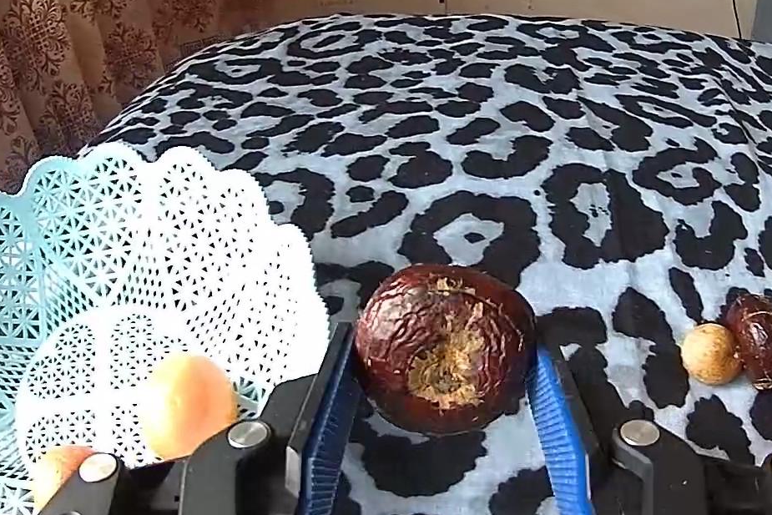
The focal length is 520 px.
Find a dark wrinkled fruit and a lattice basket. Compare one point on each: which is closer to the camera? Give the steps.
Dark wrinkled fruit: pixel (442, 338), depth ≈ 10.3 cm
Lattice basket: pixel (62, 289), depth ≈ 20.3 cm
Compare the depths: 10.3 < 20.3
Closer: dark wrinkled fruit
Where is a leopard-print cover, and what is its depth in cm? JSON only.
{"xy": [633, 176], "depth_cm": 28.4}
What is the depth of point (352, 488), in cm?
16.3
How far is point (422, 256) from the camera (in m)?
0.249
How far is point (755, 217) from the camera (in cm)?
26.0
